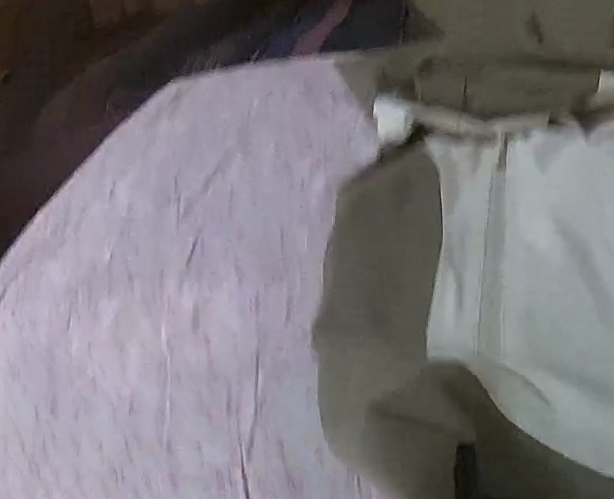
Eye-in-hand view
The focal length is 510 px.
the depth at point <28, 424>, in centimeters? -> 25.1 centimeters
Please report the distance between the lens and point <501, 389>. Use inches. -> 7.7 inches
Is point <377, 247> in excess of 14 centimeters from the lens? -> yes
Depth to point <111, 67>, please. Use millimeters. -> 1857 millimeters
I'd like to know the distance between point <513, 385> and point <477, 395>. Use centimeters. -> 1.6 centimeters
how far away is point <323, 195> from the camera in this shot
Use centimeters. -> 37.1 centimeters
